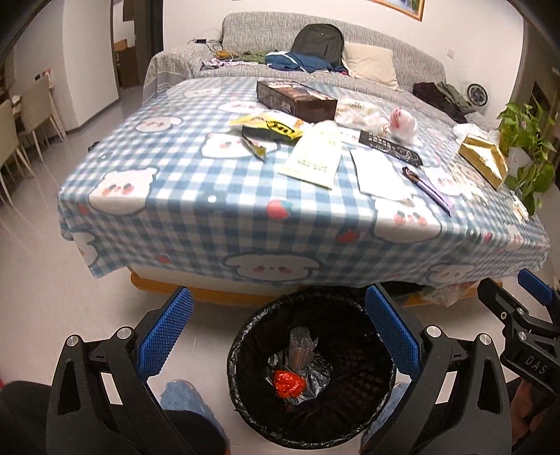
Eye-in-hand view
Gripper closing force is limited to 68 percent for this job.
<question>What is the distance between the camera and the surface at <179, 187> in centimeters?</question>
<answer>20.9 cm</answer>
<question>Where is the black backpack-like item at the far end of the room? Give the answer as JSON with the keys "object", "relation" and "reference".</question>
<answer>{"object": "black backpack-like item", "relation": "on", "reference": "couch"}</answer>
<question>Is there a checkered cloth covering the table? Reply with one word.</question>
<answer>Yes</answer>
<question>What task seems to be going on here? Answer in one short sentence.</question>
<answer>Someone seems to be clearing items off a table and throwing trash into a bin.</answer>
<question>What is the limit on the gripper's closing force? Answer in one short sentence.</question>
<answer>The gripper's closing force is limited to 68 percent.</answer>
